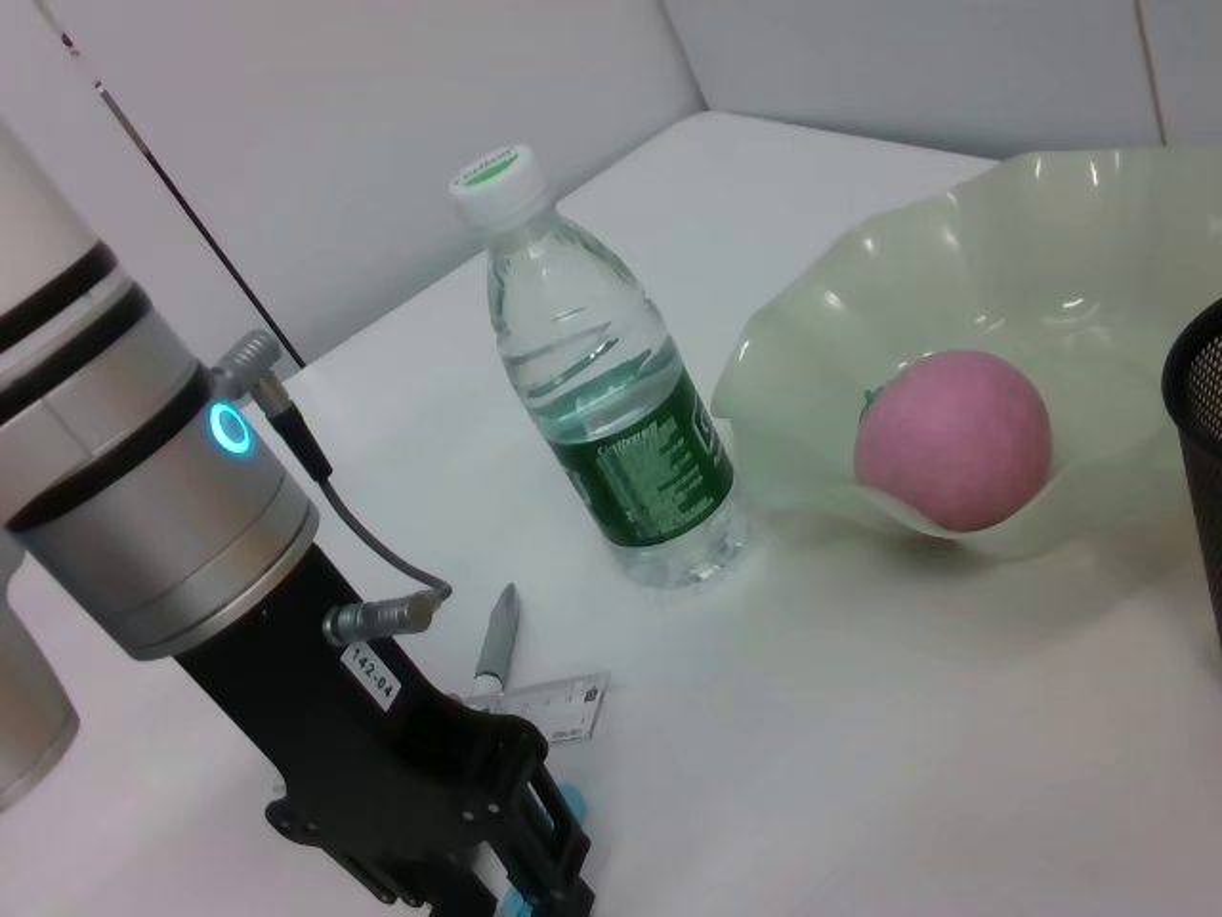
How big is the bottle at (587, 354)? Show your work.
Real span ≈ 17.9 cm
Endpoints: (488, 155), (701, 580)
Apparent span = √((701 - 488)² + (580 - 155)²) = 475 px
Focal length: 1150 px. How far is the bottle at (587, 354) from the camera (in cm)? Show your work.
Depth = focal length · real span / apparent span = 1150 · 17.9 / 475 = 43.3 cm
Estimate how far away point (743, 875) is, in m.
0.345
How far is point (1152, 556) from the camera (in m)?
0.370
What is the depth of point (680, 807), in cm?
37.5
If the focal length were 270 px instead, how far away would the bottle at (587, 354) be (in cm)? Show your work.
Depth = focal length · real span / apparent span = 270 · 17.9 / 475 = 10.2 cm
